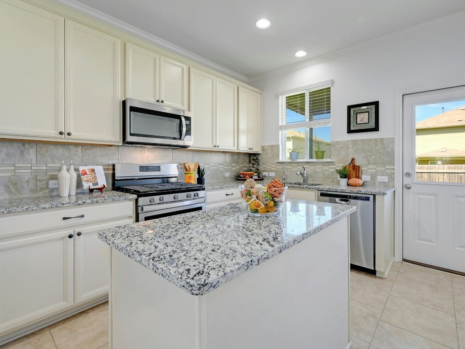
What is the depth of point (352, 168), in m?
3.143
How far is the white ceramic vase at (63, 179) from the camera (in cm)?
206.6
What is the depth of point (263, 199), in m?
1.233
